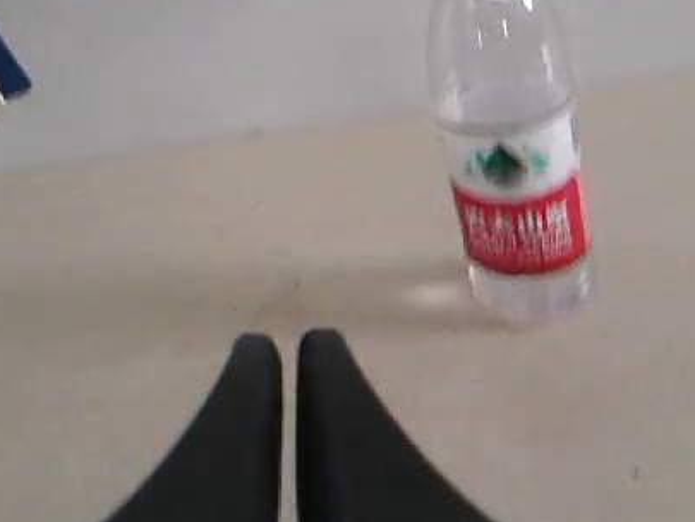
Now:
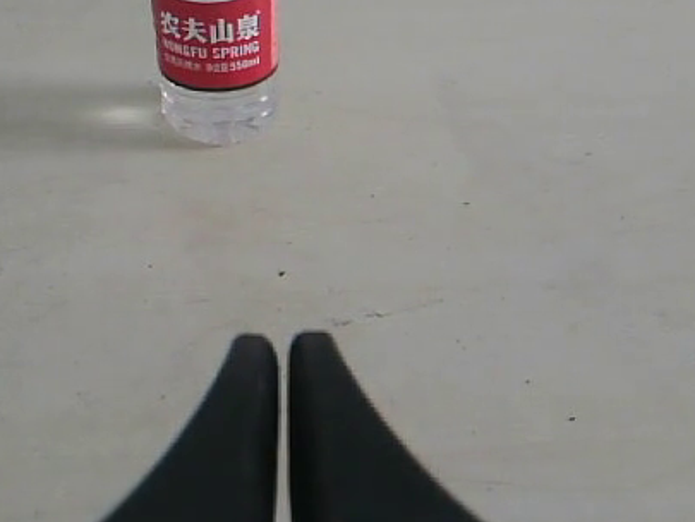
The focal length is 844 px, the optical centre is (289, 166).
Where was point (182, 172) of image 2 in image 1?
[502, 359]
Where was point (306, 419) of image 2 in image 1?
on the gripper
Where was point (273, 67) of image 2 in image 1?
[587, 245]
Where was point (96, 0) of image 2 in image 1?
[392, 169]
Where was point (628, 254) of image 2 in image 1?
out of view
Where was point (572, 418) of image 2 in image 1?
out of view
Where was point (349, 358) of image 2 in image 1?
out of view
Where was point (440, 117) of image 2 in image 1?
out of view
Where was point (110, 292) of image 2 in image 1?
hidden
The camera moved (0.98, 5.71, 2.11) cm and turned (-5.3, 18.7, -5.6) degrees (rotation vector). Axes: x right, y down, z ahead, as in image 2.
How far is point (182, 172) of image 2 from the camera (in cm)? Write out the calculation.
In image 1: (502, 359)
Lens distortion: small
Without the rotation = (502, 359) rotated by (5.3, -18.7, 5.6) degrees = (206, 280)
Shift in y = 280 - 172 = 108 px
Pixels from centre = 280 - 166 = 114 px
Depth = (focal length · move down - pixels from centre · move ahead) / shift = (844 · 5.71 - 114 · 2.11) / 108 = (4819.24 - 240.54) / 108 = 4578.7 / 108 = 42.4 cm
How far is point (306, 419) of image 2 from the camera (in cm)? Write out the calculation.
In image 1: it moves with the camera, so can't triangulate
Depth by eye ≈ 9.5 cm
